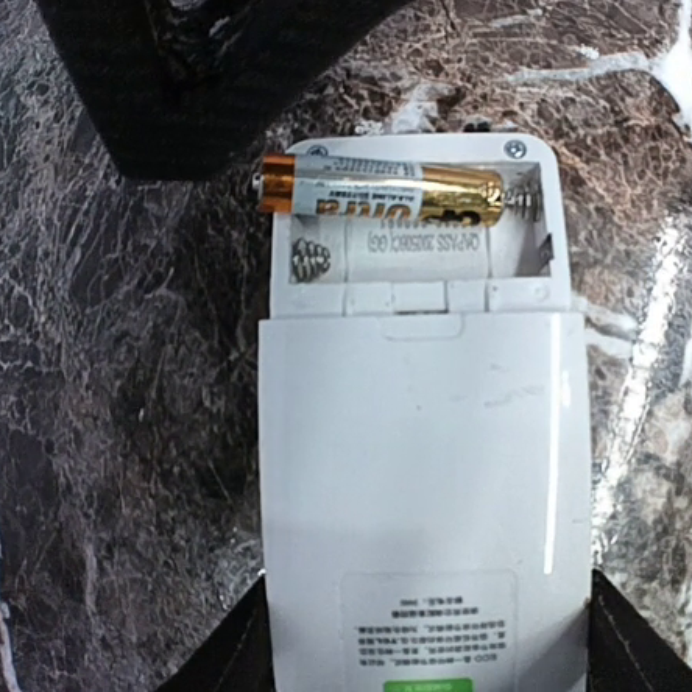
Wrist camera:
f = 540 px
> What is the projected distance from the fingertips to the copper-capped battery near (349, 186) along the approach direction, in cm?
Approx. 2.4 cm.
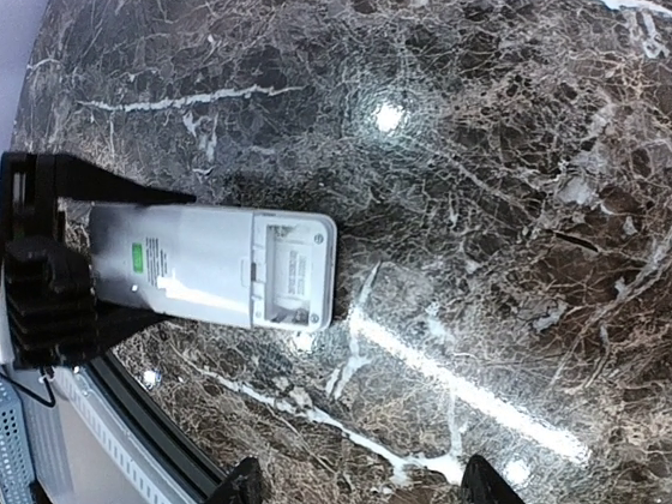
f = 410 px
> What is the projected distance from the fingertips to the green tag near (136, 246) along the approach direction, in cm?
Approx. 10.7 cm.
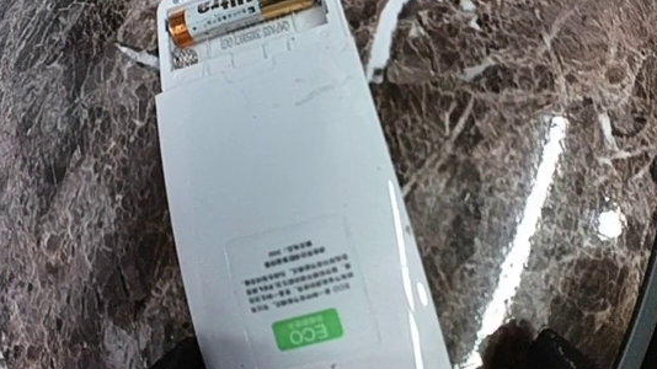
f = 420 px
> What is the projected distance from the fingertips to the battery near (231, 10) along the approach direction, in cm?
Approx. 5.2 cm.
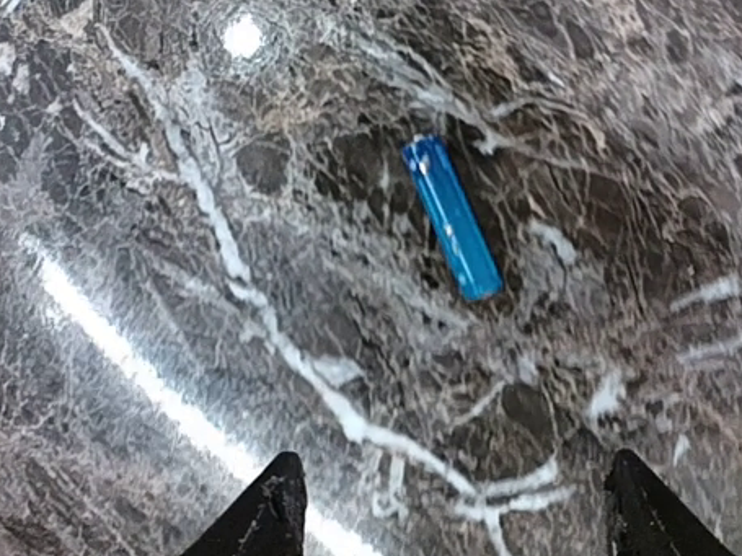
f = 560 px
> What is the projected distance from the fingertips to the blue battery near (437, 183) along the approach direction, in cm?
Approx. 6.4 cm.
